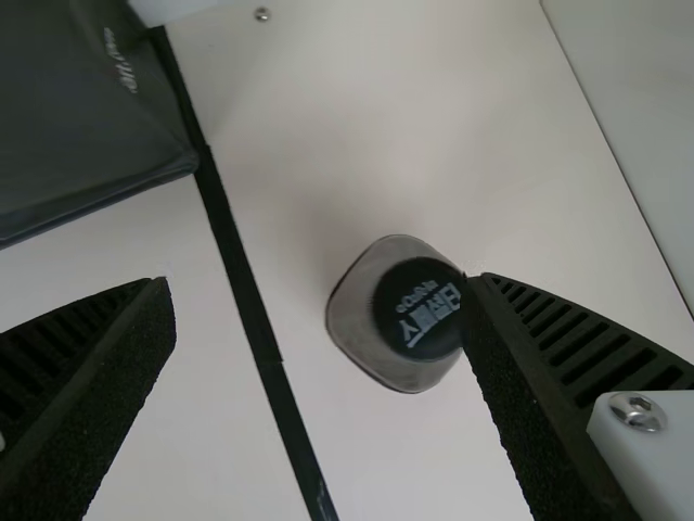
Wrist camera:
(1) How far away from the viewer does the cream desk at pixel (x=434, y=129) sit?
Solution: That's 0.340 meters.
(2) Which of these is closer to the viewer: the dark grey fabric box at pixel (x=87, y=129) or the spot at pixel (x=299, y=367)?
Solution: The dark grey fabric box at pixel (x=87, y=129).
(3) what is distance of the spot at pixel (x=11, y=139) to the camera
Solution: It's about 0.218 meters away.
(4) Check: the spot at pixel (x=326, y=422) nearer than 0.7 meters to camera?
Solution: yes
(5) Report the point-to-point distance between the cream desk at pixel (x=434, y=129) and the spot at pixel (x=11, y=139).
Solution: 0.275 meters or so.
